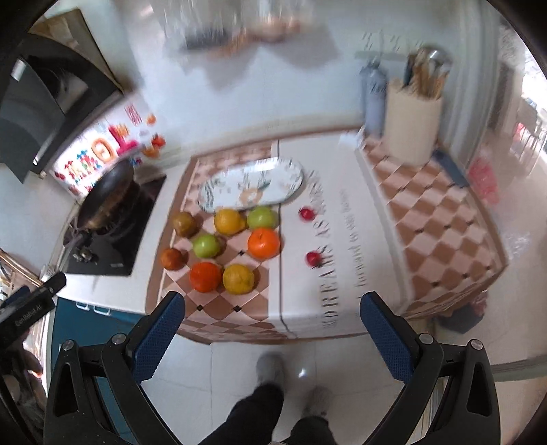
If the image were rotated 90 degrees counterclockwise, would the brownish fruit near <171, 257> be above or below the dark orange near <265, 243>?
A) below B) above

A

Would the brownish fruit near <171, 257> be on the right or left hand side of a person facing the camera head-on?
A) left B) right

B

